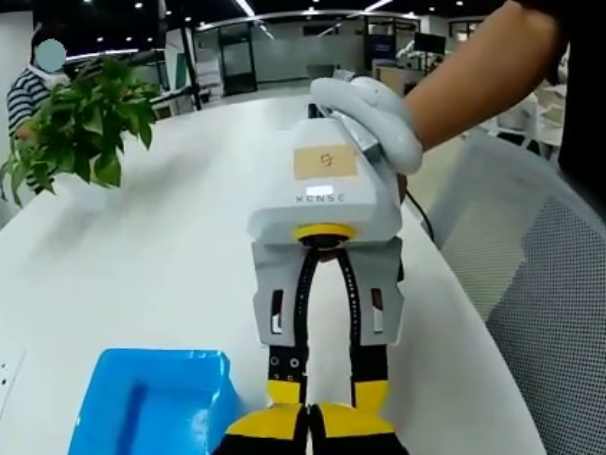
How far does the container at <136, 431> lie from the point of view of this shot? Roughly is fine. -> Around 0.19 m
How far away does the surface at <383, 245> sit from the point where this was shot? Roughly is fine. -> Around 0.17 m
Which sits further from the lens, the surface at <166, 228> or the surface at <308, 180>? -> The surface at <166, 228>
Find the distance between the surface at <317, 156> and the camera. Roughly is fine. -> Around 0.12 m
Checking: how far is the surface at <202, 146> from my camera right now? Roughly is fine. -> Around 0.92 m
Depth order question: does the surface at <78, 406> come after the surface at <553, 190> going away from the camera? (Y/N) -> N
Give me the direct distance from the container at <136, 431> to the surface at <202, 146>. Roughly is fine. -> Around 0.86 m
